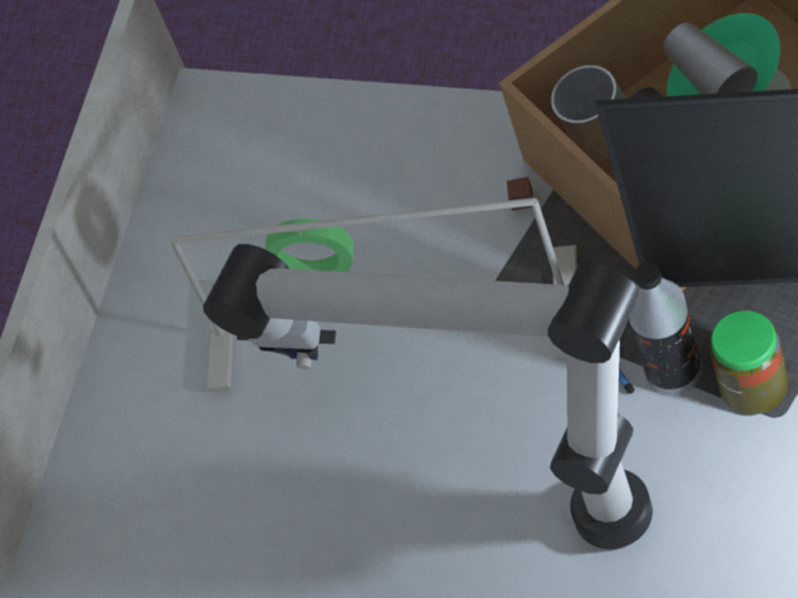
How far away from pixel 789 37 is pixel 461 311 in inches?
35.58

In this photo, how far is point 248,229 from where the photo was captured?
3.608 meters

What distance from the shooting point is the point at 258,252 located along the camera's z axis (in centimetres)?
328.0

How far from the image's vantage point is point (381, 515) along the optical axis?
3629 millimetres

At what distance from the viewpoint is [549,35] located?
475.1cm

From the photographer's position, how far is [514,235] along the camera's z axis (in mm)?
3807

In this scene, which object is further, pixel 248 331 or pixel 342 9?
pixel 342 9

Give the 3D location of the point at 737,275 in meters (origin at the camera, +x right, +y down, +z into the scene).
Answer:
(0.405, -0.028, 3.568)

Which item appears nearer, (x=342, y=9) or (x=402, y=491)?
(x=402, y=491)

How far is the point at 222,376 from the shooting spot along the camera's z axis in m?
3.772

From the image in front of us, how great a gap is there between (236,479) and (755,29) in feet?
2.830

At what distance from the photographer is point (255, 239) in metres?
3.891

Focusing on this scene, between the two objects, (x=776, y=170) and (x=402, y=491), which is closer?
(x=776, y=170)

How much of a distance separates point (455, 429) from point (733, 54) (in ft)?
1.892

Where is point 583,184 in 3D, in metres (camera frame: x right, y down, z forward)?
(0.229, -0.141, 3.692)

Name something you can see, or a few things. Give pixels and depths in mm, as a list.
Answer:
- jar (748,362): 3494 mm
- cup (708,62): 3674 mm

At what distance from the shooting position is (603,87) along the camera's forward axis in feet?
12.384

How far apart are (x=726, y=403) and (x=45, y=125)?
1656 mm
